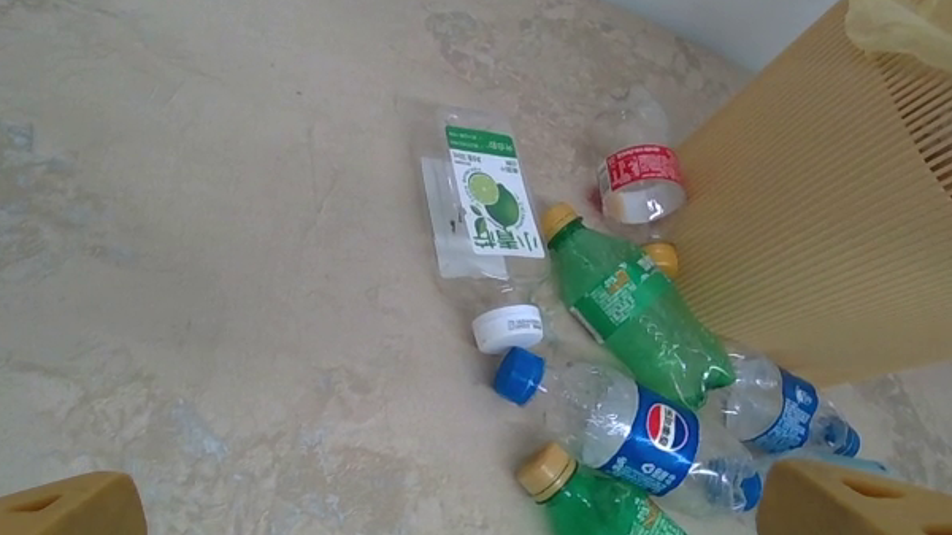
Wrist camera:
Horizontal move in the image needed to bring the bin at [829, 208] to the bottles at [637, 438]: left.
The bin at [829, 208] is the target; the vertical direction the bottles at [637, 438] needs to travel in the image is up.
